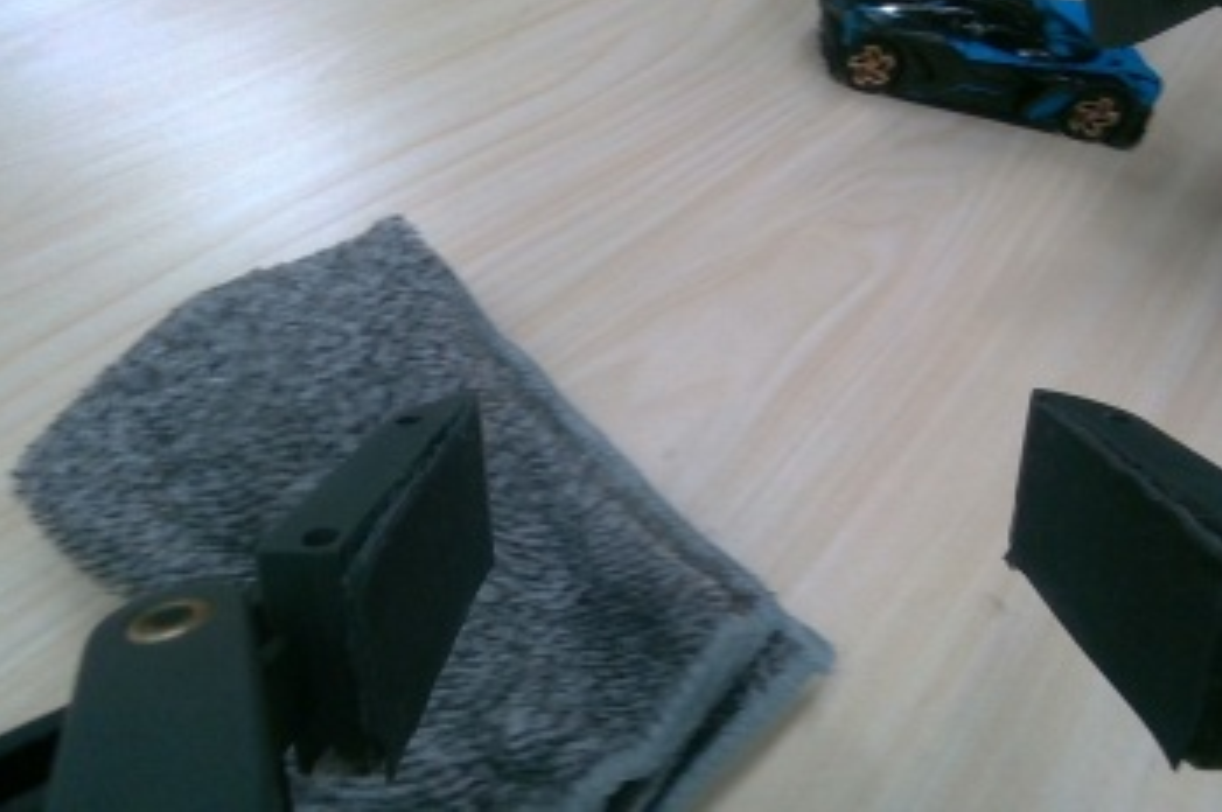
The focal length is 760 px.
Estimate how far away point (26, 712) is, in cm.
14.4
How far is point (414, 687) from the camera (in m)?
0.075
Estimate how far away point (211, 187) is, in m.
0.230
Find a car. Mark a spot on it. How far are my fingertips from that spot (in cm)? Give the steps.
Where the fingertips would meet: pixel (744, 442), depth: about 11.4 cm
Car: pixel (943, 40), depth: about 29.0 cm
Forward = object depth - fingertip depth = 29.0 - 11.4 = 17.6 cm
Right of the fingertips: about 9.2 cm
Down from the fingertips: about -14.3 cm
Distance = sqrt(forward^2 + right^2 + down^2) = sqrt(17.6^2 + 9.2^2 + (-14.3)^2) = 24.5 cm
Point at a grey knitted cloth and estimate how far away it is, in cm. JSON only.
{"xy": [632, 663], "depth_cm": 13.3}
